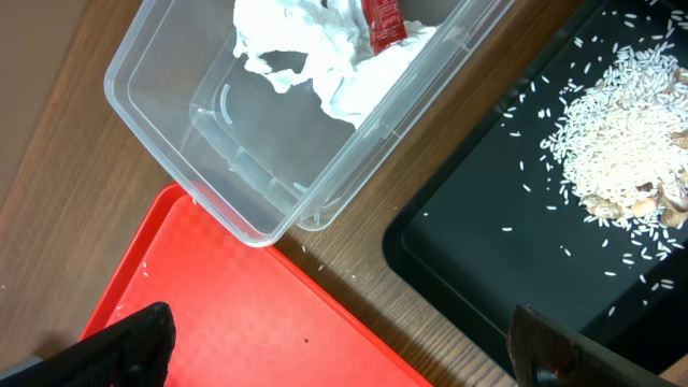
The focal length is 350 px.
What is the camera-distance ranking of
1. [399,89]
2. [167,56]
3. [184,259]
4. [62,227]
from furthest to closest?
[62,227], [184,259], [167,56], [399,89]

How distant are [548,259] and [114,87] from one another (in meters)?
0.351

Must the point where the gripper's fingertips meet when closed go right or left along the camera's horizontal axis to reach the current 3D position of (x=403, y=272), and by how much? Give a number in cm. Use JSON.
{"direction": "right", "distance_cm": 5.1}

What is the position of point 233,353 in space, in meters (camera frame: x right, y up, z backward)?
(-0.110, -0.166, -0.358)

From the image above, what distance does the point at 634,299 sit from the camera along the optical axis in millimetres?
247

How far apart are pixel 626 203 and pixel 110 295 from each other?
50.0cm

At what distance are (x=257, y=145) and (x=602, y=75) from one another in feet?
0.925

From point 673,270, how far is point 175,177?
35.1 cm

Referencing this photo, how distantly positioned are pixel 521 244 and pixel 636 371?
0.226 meters

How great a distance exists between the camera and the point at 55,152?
1.407ft

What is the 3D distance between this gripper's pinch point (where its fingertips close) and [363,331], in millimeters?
229

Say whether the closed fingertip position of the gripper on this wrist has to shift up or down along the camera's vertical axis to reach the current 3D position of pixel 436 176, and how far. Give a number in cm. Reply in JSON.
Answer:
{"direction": "up", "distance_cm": 4.7}

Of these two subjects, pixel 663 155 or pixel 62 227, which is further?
pixel 62 227

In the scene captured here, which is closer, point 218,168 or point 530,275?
point 530,275

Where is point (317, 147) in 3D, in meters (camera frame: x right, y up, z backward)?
(-0.021, 0.040, -0.314)

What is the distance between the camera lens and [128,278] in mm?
392

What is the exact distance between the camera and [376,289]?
12.11 inches

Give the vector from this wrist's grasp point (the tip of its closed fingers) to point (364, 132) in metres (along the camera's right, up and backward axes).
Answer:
(0.014, 0.070, -0.109)

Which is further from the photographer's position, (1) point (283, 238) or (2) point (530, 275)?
(1) point (283, 238)

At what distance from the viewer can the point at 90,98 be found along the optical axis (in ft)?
1.327

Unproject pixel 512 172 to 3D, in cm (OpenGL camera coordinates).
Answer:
(13.2, 1.5, -26.8)

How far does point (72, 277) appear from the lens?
0.432 m

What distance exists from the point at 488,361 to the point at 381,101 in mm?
229

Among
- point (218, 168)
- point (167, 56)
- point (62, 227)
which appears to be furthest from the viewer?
point (62, 227)

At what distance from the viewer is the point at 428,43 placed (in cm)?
18.7

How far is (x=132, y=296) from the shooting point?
1.301 ft

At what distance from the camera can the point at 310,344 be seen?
330 mm
